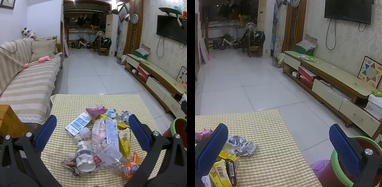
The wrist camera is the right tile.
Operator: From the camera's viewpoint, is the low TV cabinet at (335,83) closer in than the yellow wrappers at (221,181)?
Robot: no
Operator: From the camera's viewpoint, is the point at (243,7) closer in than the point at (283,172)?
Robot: no
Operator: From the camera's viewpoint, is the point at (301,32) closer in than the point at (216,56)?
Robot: yes
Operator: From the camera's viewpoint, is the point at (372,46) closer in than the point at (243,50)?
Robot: yes
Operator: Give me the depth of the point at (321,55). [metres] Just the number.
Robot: 1.89
